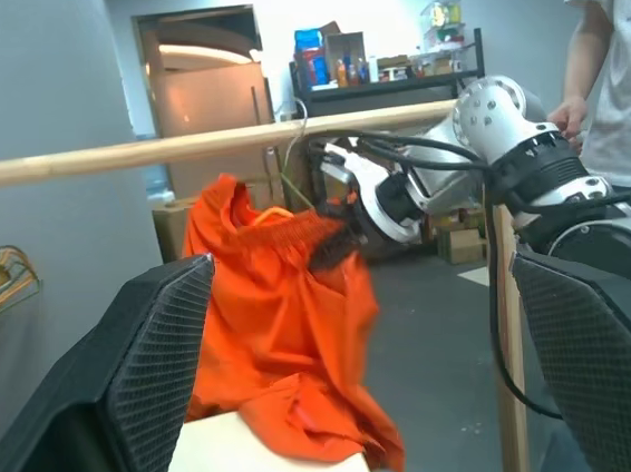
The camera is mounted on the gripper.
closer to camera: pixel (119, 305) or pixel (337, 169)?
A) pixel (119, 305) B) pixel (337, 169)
A)

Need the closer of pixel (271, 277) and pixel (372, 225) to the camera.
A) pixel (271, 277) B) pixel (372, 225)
B)

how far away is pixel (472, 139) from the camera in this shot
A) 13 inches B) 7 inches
A)

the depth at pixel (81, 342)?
3 inches.

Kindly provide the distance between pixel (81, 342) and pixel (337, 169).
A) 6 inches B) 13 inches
B)

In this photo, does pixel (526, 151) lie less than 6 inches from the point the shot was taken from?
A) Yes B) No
B)

